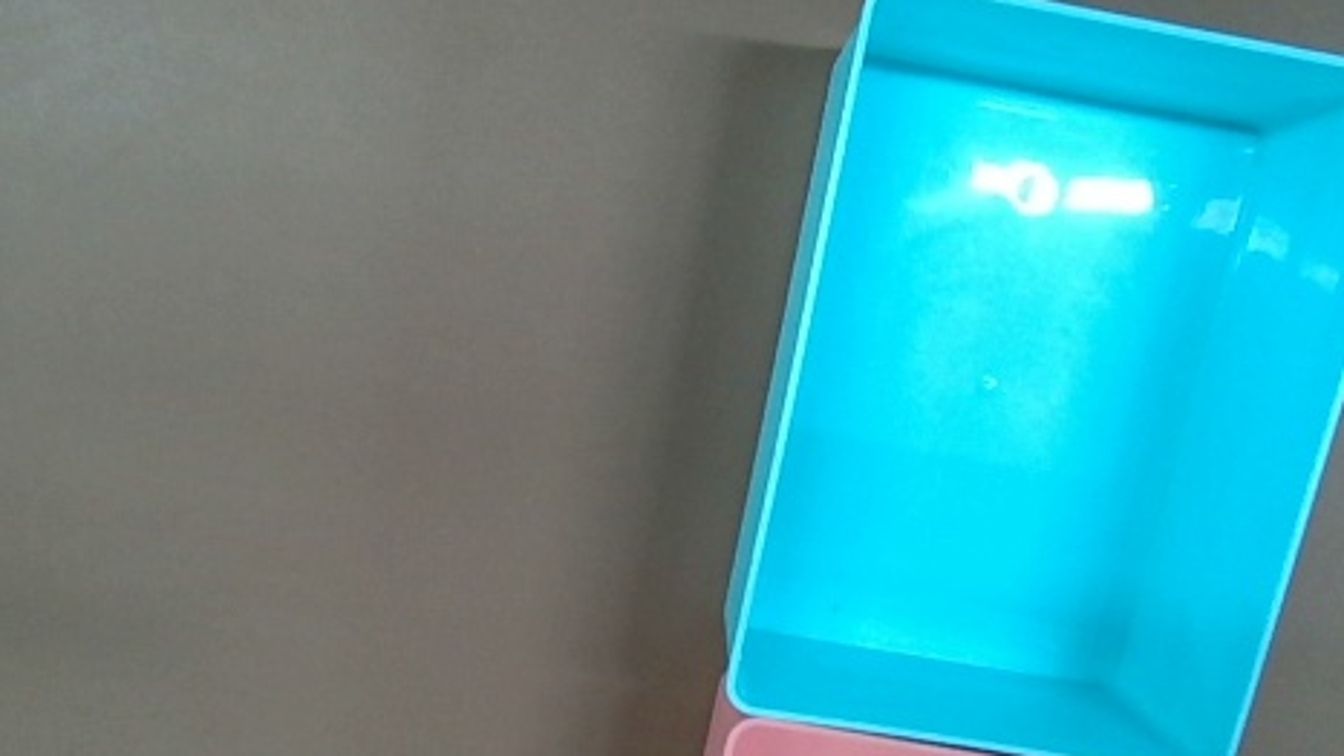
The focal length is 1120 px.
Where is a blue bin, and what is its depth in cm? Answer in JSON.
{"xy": [1100, 235], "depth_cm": 56.6}
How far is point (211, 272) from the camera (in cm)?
56.6
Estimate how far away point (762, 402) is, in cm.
58.1
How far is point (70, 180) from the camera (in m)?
0.557
